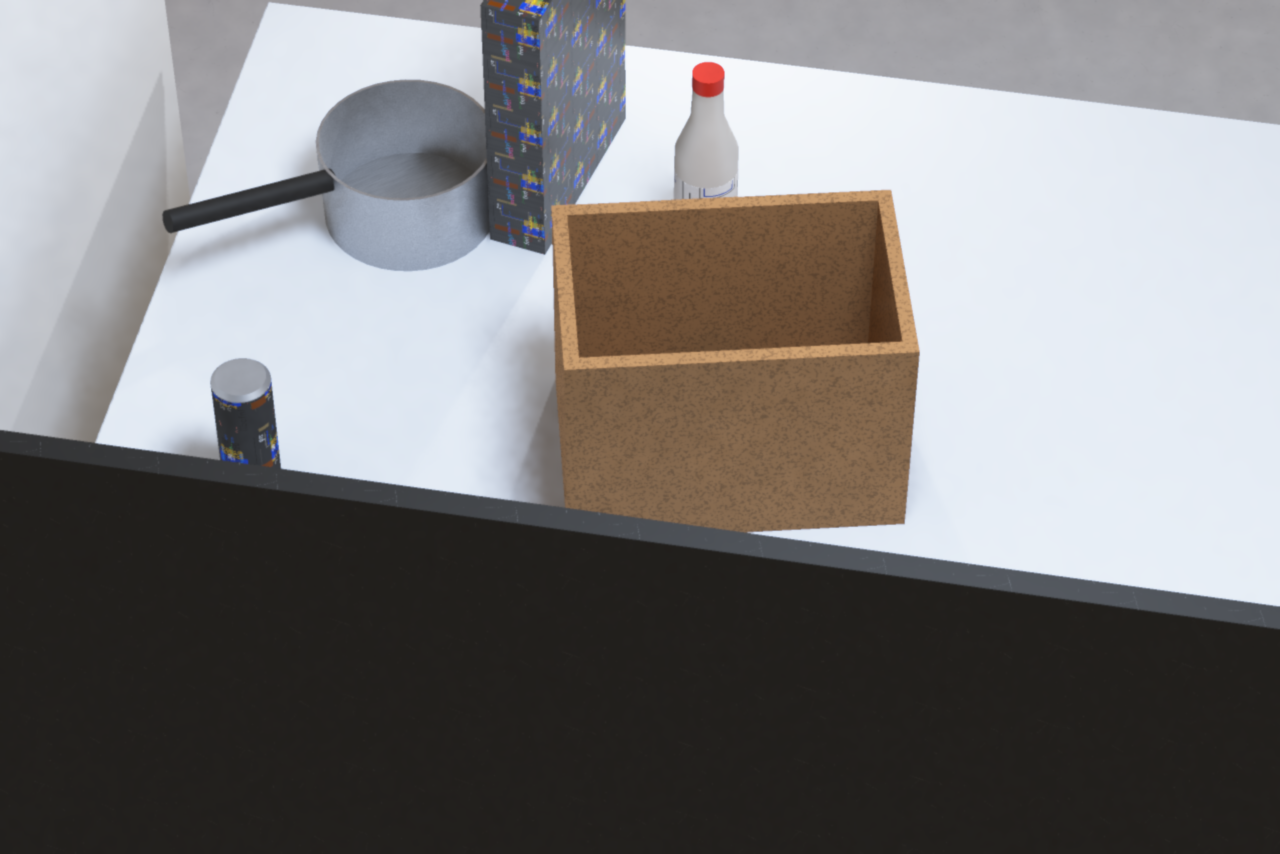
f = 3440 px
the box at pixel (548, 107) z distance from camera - 3.2 meters
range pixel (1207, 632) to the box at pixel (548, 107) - 1.1 meters
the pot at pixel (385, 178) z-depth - 3.4 meters
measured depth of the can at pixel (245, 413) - 3.0 meters
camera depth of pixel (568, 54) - 3.2 meters
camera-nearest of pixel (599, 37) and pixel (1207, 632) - Pixel (1207, 632)
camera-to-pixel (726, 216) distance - 3.0 meters
